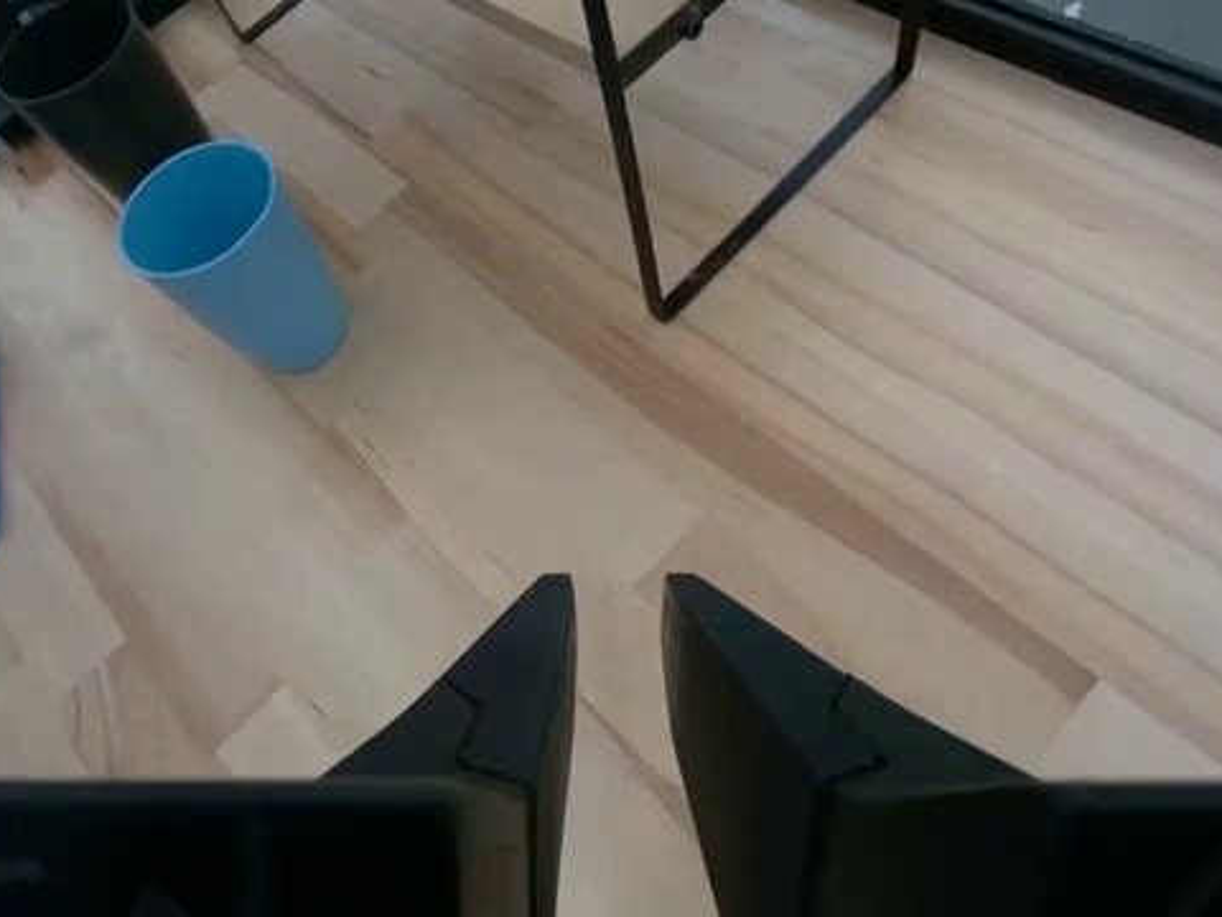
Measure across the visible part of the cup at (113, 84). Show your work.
Real size ≈ 6.9 cm
Endpoints: (43, 132), (159, 53)
Size in the image = √((159 - 43)² + (132 - 53)²) = 140 px
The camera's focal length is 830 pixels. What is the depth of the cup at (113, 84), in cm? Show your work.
Depth = focal length × real size / size in the image = 830 × 6.9 / 140 = 40.9 cm
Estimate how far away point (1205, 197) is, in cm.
38.2
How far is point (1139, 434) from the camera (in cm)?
34.2
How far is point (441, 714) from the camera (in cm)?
6.9
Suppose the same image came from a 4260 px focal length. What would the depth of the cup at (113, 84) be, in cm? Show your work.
Depth = focal length × real size / size in the image = 4260 × 6.9 / 140 = 210.0 cm
